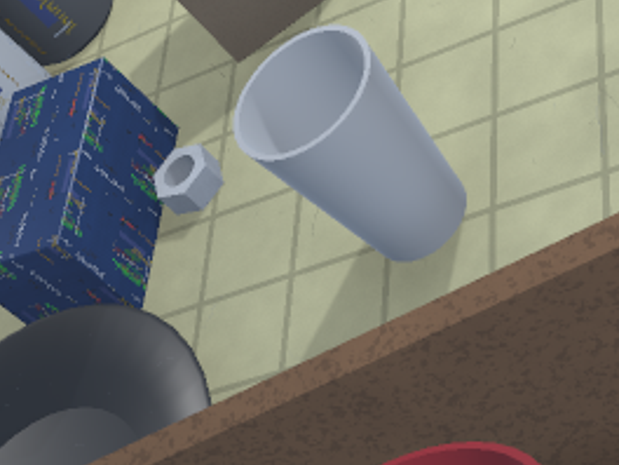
Of the nut seen at (188, 179) and the point at (315, 391), which lies nearer to the camera?
point at (315, 391)
Of the point at (106, 139) and the point at (214, 430), which lies nearer to the camera?
point at (214, 430)
Of the point at (43, 172) and the point at (169, 10), which lies nearer to the camera?
point at (43, 172)
Could you check if the point at (336, 83) is closer to the camera than 49 centimetres?
Nope
What's the z-distance of the point at (296, 135) from the camera? [cm] A rough figure will do. Digits only.
76
